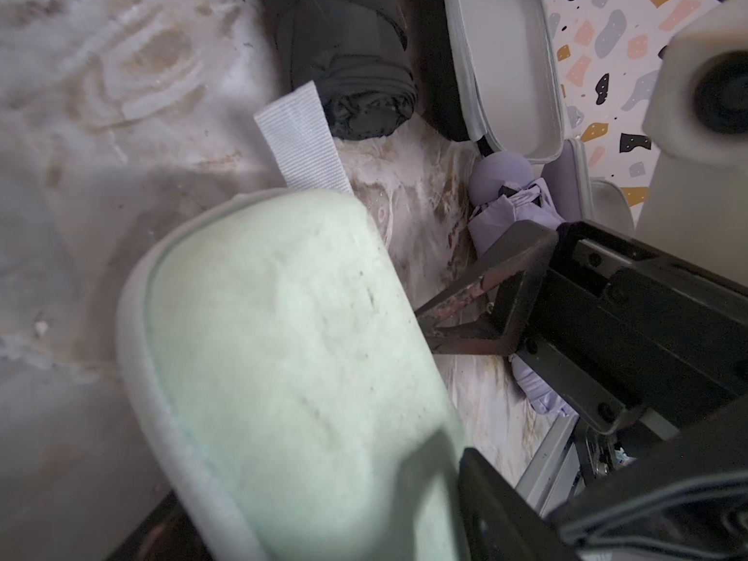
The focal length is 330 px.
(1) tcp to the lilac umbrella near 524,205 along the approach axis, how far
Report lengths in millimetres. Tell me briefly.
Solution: 132 mm more.
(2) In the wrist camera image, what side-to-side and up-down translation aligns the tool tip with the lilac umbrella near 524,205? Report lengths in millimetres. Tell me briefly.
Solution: 109 mm right and 38 mm up, then it's aligned.
